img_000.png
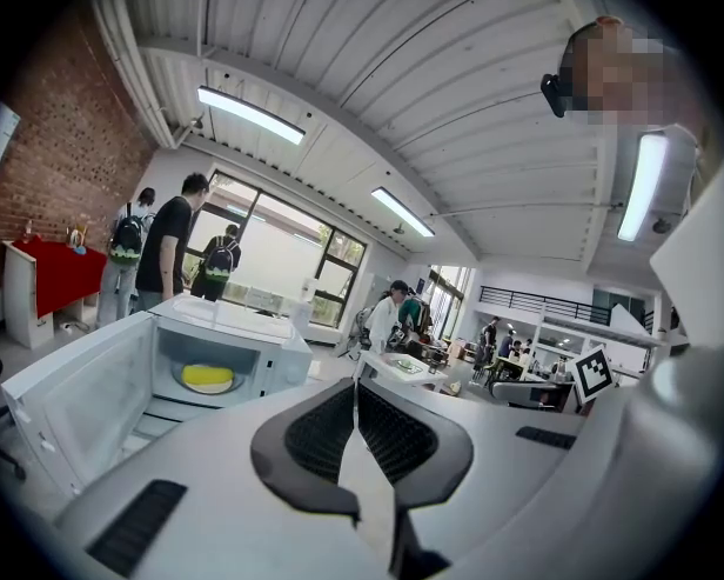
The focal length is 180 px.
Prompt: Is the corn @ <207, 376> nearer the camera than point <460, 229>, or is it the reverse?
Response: the corn @ <207, 376>

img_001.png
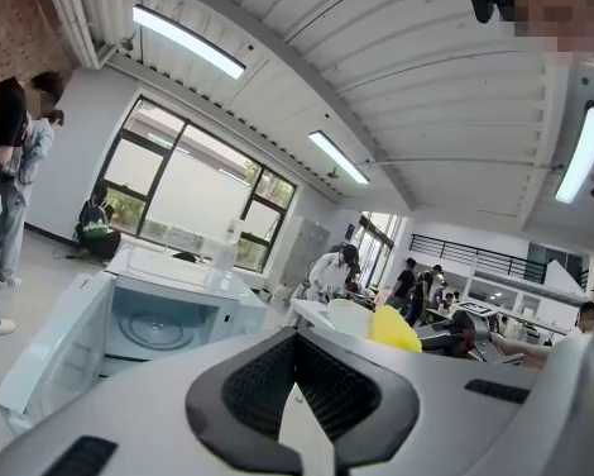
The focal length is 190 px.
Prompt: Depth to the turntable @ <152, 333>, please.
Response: 0.47 m

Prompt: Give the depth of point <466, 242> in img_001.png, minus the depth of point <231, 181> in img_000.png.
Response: 3.17 m

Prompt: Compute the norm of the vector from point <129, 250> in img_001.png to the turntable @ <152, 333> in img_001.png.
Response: 0.27 m

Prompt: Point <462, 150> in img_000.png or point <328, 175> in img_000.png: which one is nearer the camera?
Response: point <462, 150> in img_000.png

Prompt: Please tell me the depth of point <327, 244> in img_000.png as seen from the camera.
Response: 3.83 m

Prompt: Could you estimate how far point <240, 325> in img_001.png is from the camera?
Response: 0.53 m

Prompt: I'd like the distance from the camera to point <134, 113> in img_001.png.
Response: 2.25 m

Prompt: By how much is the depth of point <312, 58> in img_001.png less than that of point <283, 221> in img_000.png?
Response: 1.89 m

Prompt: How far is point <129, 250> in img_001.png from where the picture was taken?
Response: 0.50 m

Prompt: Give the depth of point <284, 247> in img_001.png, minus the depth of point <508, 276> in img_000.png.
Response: -1.58 m

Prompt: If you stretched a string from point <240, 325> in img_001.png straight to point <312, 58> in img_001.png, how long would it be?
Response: 2.17 m

